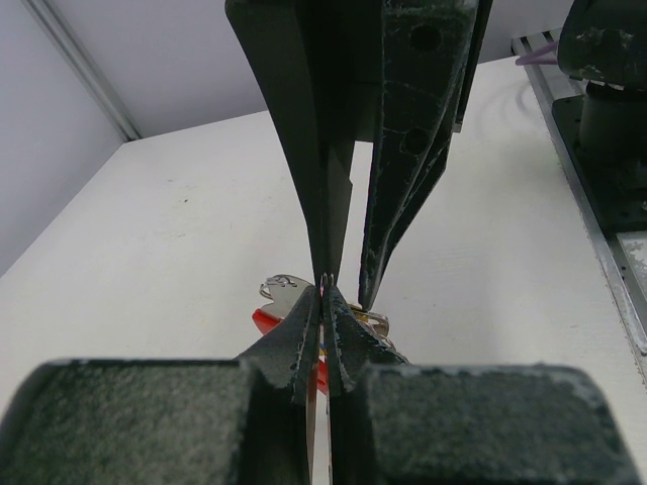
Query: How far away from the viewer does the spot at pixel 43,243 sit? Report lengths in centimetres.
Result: Its depth is about 57.6 cm.
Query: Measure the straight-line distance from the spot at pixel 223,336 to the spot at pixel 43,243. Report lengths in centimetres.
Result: Just about 40.4 cm.
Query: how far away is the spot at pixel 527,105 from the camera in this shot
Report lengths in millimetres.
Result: It's roughly 450 mm from the lens.
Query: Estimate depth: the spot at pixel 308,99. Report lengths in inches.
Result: 4.9 in from the camera.
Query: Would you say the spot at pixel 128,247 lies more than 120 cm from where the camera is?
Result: no
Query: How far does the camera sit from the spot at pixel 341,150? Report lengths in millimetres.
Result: Its depth is about 155 mm.
